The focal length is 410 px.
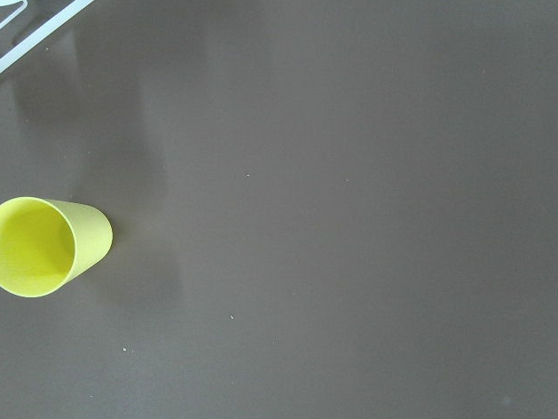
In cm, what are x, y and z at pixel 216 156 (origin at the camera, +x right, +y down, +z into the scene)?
(-5.7, -4.8, 37.2)

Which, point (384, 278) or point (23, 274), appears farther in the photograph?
point (384, 278)

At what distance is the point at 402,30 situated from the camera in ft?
1.173

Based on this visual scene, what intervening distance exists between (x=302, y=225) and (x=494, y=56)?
222 millimetres

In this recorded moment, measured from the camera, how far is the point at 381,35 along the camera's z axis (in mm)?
359

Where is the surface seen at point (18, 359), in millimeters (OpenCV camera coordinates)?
(-250, 144, 394)

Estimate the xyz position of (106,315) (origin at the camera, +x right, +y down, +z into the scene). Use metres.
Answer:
(-0.161, 0.100, 0.387)

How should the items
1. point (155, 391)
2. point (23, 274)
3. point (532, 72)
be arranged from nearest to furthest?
point (23, 274)
point (532, 72)
point (155, 391)

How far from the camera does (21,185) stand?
38.2 centimetres

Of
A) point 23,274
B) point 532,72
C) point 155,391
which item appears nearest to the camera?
point 23,274

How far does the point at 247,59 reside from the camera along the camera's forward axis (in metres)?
0.365

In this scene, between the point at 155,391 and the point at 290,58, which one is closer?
the point at 290,58

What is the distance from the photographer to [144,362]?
0.388 metres

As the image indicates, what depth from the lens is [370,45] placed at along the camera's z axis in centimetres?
36.0

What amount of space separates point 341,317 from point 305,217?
0.097m

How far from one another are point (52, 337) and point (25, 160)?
169mm

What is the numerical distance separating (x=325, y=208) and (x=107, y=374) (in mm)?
258

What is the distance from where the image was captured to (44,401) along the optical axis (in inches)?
15.56

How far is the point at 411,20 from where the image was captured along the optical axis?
1.170 feet

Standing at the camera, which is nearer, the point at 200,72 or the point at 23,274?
the point at 23,274

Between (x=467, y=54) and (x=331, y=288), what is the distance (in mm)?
237

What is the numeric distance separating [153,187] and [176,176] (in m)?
0.024

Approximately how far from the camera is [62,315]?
1.275 ft
